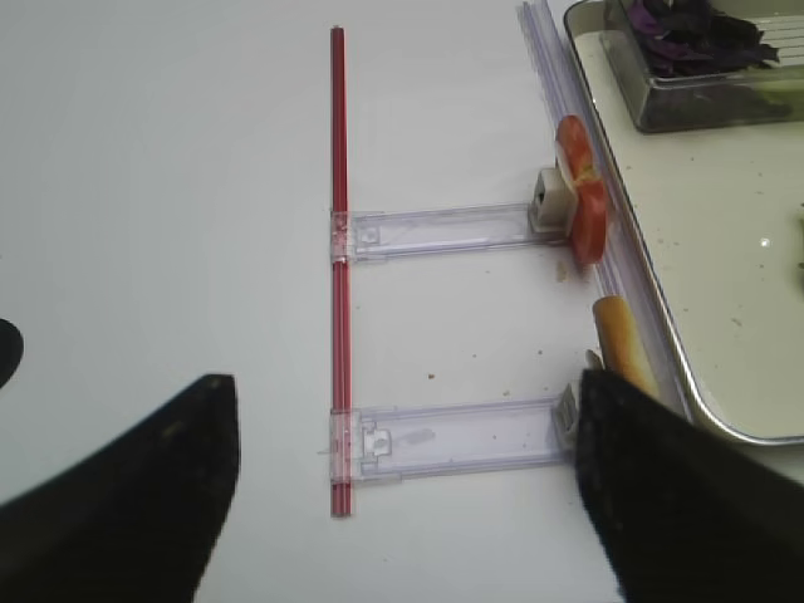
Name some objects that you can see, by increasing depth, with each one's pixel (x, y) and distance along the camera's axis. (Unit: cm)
clear plastic strip: [369, 445]; 33.1 cm
red tomato slice: [588, 230]; 34.3 cm
red rod: [342, 374]; 35.5 cm
red tomato slice: [572, 135]; 36.6 cm
clear plastic strip: [624, 269]; 38.2 cm
white tray: [717, 214]; 40.3 cm
clear plastic strip: [357, 236]; 40.9 cm
clear plastic container: [655, 104]; 42.7 cm
purple leafy vegetable: [680, 38]; 45.8 cm

